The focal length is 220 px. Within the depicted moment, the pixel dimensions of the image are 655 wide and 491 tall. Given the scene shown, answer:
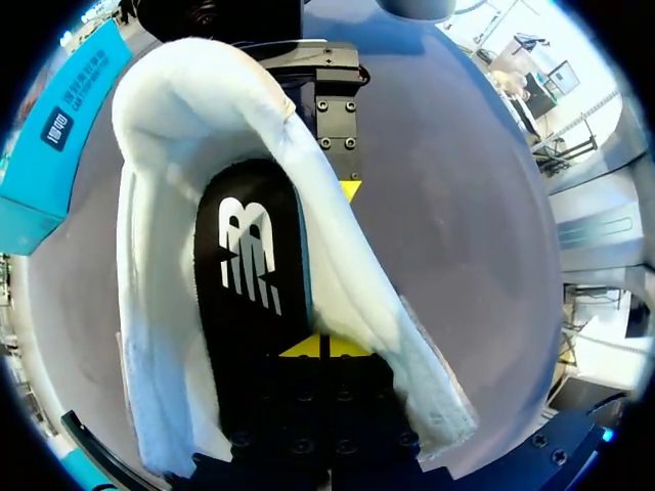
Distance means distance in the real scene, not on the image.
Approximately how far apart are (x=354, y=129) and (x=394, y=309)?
8.3 centimetres

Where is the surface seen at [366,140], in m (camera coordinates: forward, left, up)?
(0.153, -0.032, 0.087)

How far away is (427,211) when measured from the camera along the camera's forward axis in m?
0.152

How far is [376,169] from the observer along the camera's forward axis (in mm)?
151

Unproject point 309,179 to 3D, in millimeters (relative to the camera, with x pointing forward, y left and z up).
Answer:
(63, 5, 22)

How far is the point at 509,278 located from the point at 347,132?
20.1cm

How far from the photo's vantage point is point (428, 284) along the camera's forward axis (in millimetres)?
146

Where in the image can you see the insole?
(251, 297)

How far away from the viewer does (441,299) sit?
14.6cm

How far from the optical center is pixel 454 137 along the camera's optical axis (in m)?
0.165

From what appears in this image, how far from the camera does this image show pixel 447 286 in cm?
14.8

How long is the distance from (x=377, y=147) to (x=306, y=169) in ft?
0.384

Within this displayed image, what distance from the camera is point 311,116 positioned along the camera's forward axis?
0.497 feet

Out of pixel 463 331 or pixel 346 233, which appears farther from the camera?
pixel 463 331

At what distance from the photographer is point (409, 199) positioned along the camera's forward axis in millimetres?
151

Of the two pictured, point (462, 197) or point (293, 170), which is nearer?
point (293, 170)

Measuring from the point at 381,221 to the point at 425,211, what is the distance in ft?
0.128

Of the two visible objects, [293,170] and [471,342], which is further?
[471,342]
